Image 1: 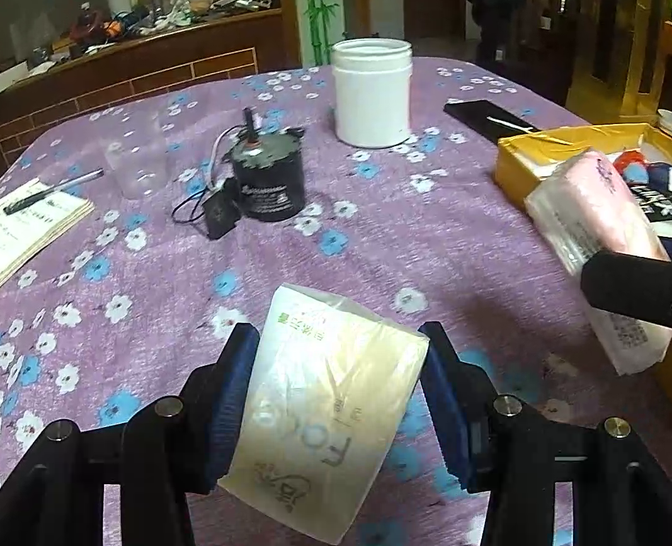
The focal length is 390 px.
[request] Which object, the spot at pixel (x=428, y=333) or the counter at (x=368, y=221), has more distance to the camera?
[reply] The counter at (x=368, y=221).
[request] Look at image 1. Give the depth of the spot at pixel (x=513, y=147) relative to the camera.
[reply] About 315 mm.
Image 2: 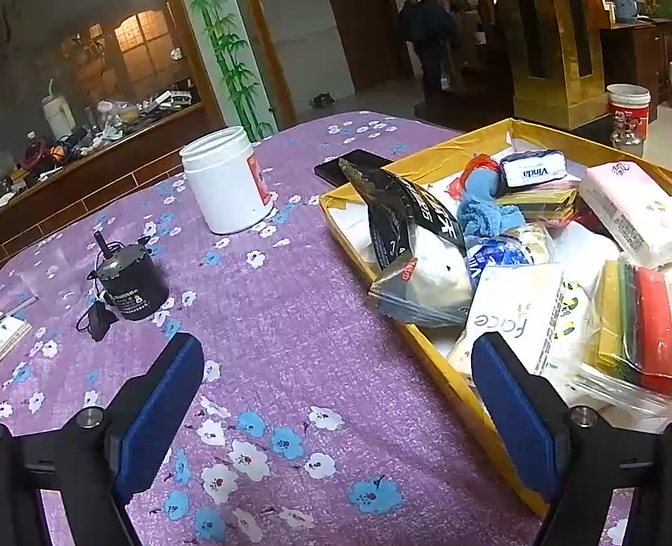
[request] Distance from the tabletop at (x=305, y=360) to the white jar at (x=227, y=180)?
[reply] About 243 mm.
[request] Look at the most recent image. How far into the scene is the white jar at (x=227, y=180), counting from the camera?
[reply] About 406 mm.
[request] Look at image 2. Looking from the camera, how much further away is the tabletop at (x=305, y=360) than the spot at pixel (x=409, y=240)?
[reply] About 57 mm.
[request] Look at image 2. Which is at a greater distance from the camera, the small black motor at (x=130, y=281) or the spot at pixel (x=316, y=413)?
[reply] The small black motor at (x=130, y=281).
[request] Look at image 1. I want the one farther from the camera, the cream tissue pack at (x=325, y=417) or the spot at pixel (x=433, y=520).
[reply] The spot at pixel (x=433, y=520).
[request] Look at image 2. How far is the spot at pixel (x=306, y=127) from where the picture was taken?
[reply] About 748 mm.
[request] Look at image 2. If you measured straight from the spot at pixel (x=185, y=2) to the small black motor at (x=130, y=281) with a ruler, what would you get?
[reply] About 1244 mm.
